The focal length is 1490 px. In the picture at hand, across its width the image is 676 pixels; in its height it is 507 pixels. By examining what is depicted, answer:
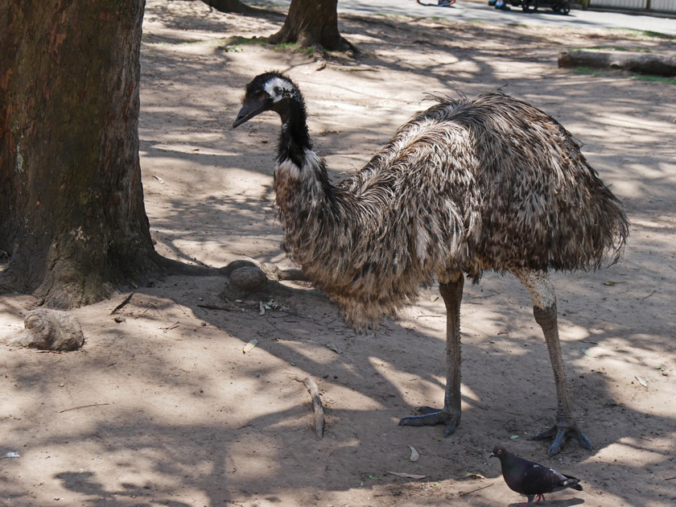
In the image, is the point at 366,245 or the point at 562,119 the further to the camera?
the point at 562,119

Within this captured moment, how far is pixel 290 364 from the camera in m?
9.62

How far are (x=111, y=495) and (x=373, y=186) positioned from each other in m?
2.33

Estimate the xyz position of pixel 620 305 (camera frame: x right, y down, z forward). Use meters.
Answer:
(2.36, 0.43, 12.48)

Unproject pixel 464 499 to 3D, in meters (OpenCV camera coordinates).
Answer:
(0.64, 1.24, 7.54)

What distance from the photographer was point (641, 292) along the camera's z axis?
1287 centimetres

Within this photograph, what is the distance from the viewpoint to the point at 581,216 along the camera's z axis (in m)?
8.73

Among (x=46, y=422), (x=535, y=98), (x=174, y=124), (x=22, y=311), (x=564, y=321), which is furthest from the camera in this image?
(x=535, y=98)

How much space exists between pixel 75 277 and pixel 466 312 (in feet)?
12.3

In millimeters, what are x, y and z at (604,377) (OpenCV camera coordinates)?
(1865, 864, 10445)

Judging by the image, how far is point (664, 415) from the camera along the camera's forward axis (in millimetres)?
9398

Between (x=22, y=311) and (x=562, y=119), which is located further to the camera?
(x=562, y=119)

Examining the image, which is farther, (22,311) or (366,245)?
(22,311)

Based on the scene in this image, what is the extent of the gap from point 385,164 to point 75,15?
2.32 m

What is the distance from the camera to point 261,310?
35.3ft

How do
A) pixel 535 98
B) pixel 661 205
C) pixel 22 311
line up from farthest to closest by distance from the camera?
1. pixel 535 98
2. pixel 661 205
3. pixel 22 311

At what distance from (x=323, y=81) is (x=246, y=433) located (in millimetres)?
19306

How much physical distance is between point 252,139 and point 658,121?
6.74 meters

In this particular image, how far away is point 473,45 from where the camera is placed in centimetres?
3750

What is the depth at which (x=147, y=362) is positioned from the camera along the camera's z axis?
8937 millimetres

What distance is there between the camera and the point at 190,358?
363 inches

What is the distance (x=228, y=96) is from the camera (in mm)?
24266

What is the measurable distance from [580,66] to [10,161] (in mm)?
22904
